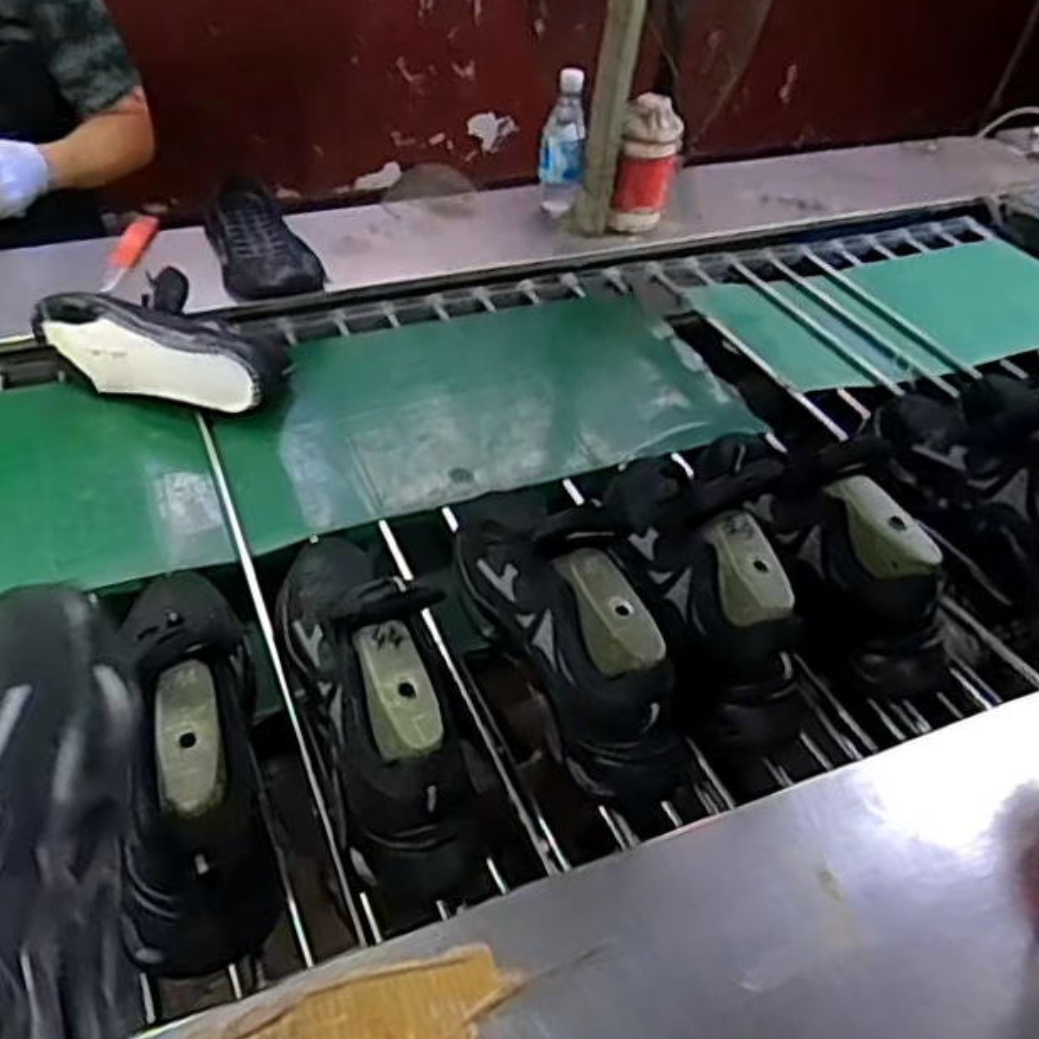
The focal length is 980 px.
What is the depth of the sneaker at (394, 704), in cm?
74.2
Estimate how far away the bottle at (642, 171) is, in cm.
143.9
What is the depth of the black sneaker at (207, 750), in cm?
63.7
